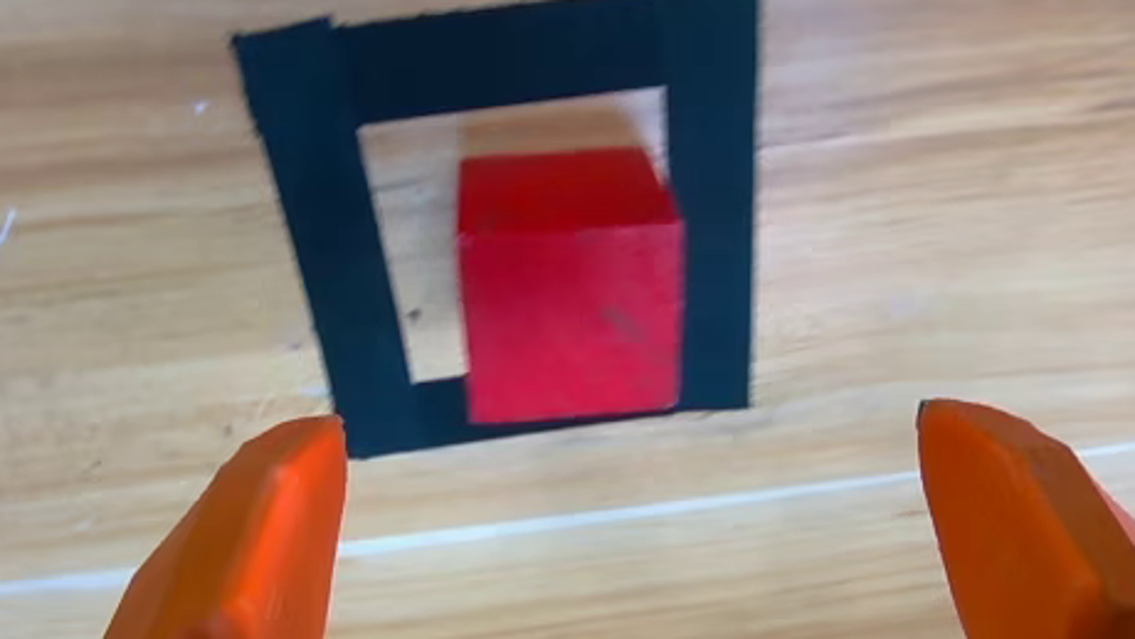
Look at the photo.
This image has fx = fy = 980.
Could you tell me the width of the red cube (cm)? Digits only.
3.9
distance camera the black tape square
(Unit: cm) Digits only.
19.9
